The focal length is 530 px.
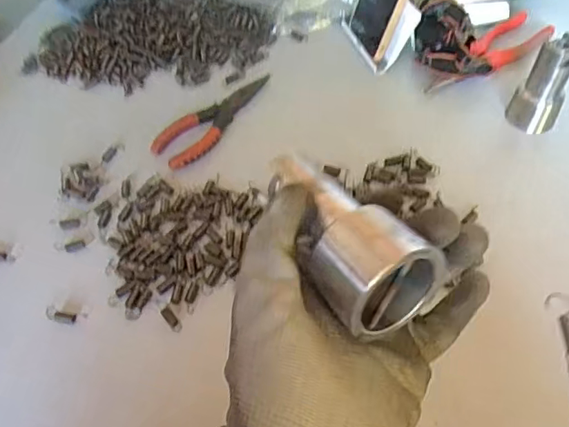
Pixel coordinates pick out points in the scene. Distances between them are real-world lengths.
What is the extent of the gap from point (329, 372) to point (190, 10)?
0.565 meters

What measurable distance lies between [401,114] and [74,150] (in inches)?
13.85

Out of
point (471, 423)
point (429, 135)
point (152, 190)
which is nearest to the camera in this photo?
point (471, 423)

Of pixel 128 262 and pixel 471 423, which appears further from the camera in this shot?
pixel 128 262

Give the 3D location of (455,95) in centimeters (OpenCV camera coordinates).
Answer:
(19.1, -13.2, 59.6)

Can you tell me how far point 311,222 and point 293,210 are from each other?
0.015 meters

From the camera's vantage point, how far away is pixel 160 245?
18.81 inches

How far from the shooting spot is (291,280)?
22.2cm

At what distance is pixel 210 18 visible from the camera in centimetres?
64.3

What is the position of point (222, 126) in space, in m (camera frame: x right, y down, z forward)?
(-0.064, -0.090, 0.552)

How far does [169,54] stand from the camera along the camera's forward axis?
0.613 meters

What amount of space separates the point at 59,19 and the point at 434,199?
0.492 meters

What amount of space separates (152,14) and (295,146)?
0.255m

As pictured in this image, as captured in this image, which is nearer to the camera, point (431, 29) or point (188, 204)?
point (188, 204)

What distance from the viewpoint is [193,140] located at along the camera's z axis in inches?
21.37

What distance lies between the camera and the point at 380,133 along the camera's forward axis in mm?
590

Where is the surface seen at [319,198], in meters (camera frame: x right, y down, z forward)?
(0.016, -0.007, 0.241)

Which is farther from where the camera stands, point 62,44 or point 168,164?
point 62,44

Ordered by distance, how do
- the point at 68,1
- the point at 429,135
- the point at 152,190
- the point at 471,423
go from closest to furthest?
the point at 471,423 < the point at 152,190 < the point at 429,135 < the point at 68,1

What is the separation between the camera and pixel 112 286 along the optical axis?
45.5cm

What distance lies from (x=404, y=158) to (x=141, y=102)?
289 mm

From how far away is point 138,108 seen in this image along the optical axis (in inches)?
22.88

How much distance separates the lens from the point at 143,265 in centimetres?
46.8
